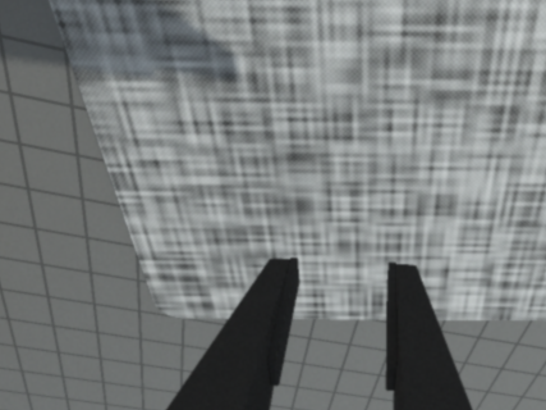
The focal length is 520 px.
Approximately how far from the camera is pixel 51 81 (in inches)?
8.21

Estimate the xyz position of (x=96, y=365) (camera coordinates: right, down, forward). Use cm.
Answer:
(-9.2, 8.7, 30.5)

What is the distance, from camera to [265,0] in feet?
0.576

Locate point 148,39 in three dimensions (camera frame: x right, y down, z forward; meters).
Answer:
(-0.039, -0.055, 0.190)

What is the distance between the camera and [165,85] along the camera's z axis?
0.199 meters

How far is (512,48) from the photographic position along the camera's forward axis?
0.551 feet

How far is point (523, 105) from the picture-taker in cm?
17.8

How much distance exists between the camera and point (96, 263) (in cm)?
25.9

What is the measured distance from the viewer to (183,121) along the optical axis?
206mm

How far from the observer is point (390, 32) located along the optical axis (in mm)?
173

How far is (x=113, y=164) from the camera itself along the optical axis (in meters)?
0.223
